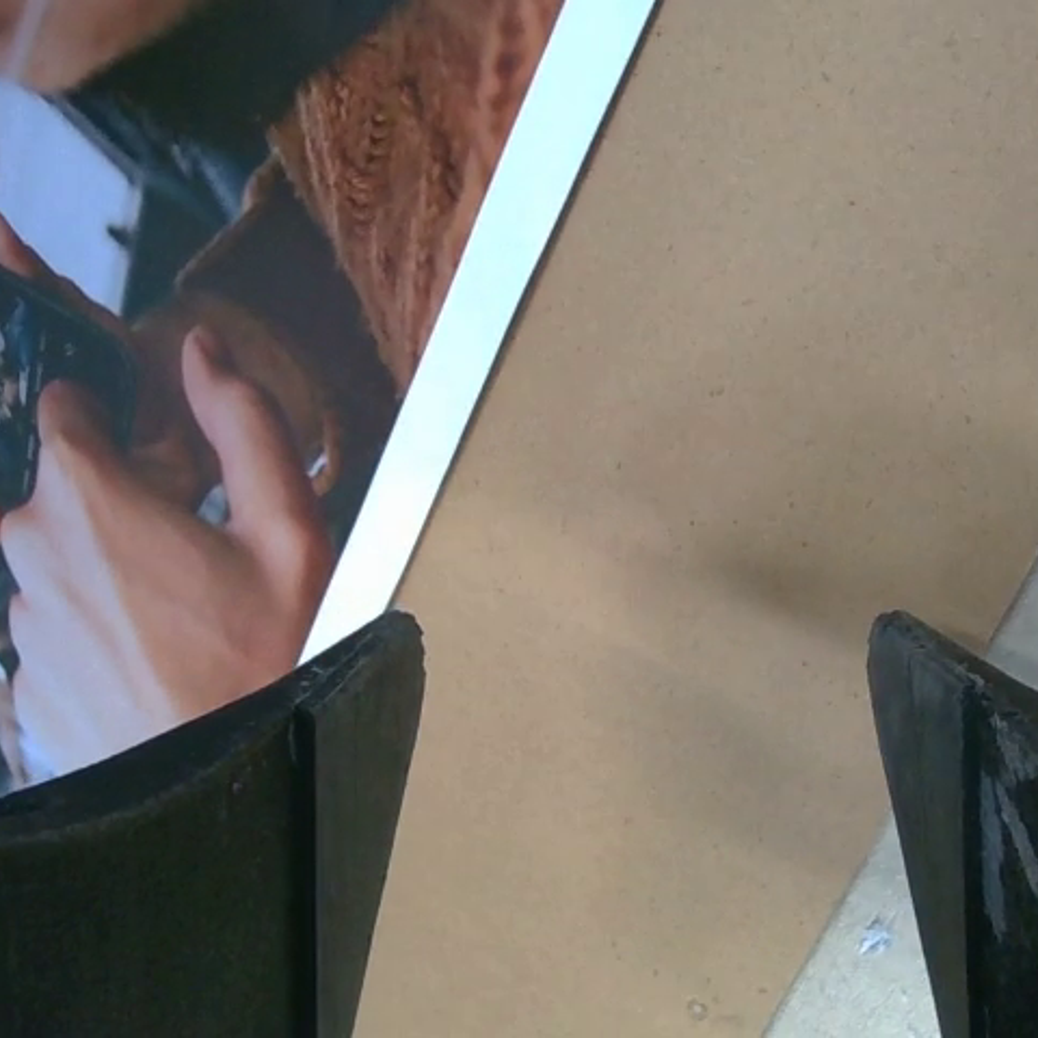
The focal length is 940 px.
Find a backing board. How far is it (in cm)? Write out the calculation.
Position in the image: (760, 390)
Edges: (518, 329), (1007, 607)
Span in pixels = √((1007 - 518)² + (607 - 329)²) = 562 px
Real span ≈ 10.6 cm
Depth = focal length · real span / span in pixels = 940 · 10.6 / 562 = 17.7 cm
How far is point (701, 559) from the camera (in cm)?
18.3
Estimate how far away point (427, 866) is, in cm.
23.2
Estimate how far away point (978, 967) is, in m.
0.101
